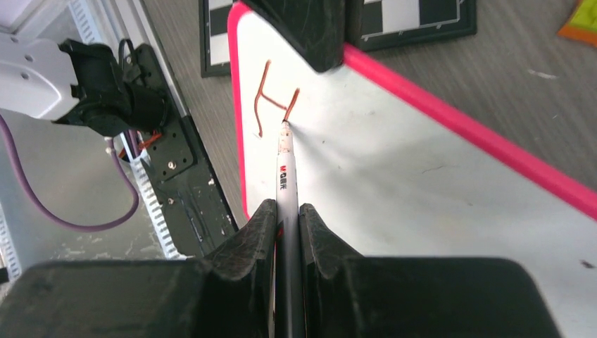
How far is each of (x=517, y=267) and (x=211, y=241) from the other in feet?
1.380

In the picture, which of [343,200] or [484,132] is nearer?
[484,132]

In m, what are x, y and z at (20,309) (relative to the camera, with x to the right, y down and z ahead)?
(-0.028, 0.014, 0.031)

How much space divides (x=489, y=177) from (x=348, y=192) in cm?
8.3

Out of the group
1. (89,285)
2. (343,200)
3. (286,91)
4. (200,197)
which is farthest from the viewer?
(200,197)

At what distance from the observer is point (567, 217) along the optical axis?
10.4 centimetres

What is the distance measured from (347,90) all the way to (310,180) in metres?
0.084

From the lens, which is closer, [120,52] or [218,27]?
[218,27]

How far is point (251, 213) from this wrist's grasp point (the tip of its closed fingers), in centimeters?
17.1

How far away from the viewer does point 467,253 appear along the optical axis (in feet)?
0.499

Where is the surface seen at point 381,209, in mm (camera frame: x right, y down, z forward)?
(50, 21, 175)

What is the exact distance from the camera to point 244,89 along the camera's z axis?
186mm

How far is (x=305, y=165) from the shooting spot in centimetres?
19.6

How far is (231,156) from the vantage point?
40.9cm

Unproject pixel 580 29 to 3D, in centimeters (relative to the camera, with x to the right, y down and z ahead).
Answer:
(24.8, -12.4, 26.3)

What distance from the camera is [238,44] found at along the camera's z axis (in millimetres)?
160

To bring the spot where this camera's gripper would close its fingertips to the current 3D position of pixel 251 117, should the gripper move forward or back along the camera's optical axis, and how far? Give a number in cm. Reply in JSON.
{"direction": "forward", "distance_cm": 5.3}

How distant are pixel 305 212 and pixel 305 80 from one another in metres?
0.063

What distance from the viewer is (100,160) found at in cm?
49.0

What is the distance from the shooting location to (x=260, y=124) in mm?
202

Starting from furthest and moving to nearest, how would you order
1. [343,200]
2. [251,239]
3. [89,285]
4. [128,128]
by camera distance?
[128,128] → [343,200] → [251,239] → [89,285]

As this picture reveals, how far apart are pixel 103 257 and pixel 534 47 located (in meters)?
0.633

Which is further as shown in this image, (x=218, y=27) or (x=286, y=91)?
(x=218, y=27)

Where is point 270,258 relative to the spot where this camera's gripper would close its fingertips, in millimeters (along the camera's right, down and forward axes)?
(-5, 9, -53)

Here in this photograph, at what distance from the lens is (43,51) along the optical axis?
0.909 ft

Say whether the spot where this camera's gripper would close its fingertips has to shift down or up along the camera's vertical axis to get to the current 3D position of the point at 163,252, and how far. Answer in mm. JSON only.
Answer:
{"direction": "down", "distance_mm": 100}

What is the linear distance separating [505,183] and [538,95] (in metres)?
0.250
